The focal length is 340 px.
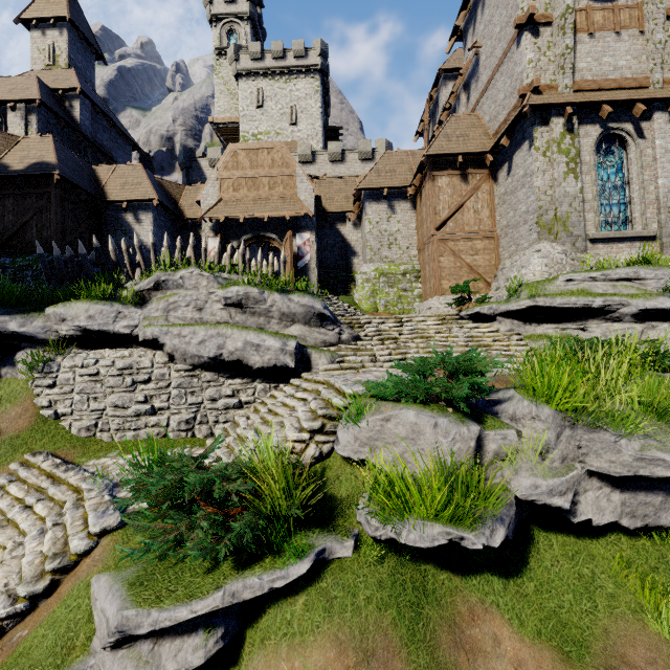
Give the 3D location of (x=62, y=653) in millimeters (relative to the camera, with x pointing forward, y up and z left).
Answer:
(4090, -3892, 3329)

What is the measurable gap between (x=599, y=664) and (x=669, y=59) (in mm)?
19845

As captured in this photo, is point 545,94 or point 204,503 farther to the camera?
point 545,94

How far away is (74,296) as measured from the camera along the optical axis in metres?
12.0

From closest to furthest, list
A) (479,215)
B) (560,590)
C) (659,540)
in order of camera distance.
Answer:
1. (560,590)
2. (659,540)
3. (479,215)

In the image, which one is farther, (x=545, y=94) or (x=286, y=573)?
(x=545, y=94)

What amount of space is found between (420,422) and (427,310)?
11.6 metres

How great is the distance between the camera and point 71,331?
1020 centimetres

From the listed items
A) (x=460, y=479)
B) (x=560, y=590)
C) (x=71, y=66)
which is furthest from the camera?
(x=71, y=66)

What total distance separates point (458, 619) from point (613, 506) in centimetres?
274

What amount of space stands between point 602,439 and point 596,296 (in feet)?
26.5

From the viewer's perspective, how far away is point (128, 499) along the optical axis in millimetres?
4289

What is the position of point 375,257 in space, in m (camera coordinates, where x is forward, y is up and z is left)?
(18.77, 4.37, -2.26)

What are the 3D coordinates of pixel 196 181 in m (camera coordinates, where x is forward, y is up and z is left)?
(33.94, 15.54, 14.05)

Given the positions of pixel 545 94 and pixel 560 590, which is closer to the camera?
pixel 560 590

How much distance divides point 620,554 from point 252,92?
162 feet

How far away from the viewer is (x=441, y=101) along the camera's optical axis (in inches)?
887

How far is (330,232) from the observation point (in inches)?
861

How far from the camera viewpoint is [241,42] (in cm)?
4266

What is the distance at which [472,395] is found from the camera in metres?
5.16

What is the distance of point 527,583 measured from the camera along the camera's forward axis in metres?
4.64

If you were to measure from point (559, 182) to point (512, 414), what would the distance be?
1155 centimetres

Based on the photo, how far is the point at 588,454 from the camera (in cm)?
470
